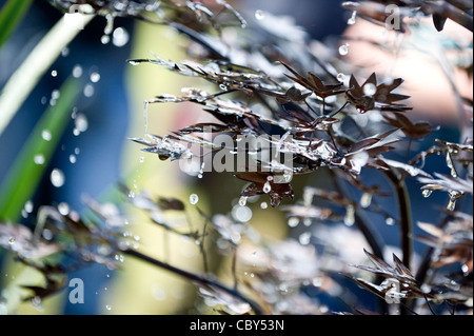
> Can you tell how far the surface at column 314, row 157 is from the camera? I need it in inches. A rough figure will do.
It's about 22 inches away.
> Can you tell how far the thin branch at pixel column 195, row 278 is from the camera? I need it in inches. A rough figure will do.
It's about 26 inches away.
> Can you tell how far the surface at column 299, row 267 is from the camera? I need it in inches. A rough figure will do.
It's about 31 inches away.
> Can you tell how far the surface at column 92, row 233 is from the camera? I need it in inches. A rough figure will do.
It's about 27 inches away.
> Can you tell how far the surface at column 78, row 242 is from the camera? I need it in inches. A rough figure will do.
It's about 28 inches away.
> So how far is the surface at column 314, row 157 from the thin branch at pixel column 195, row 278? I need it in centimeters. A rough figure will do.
That's roughly 17 centimeters.
